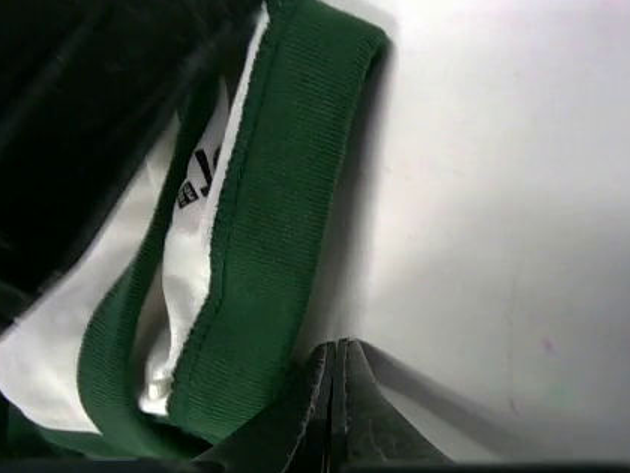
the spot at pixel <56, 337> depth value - 15.7cm
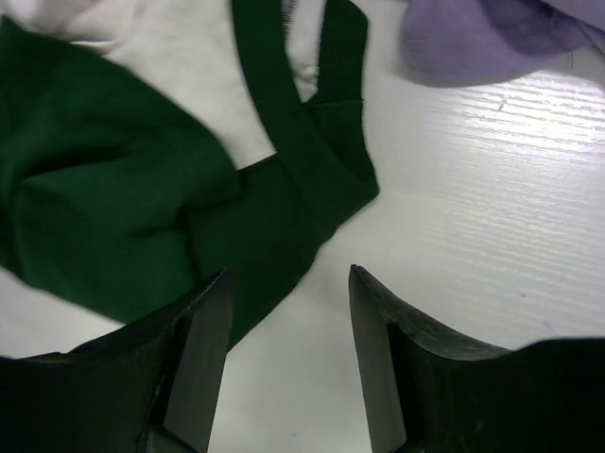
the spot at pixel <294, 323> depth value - 20.6cm
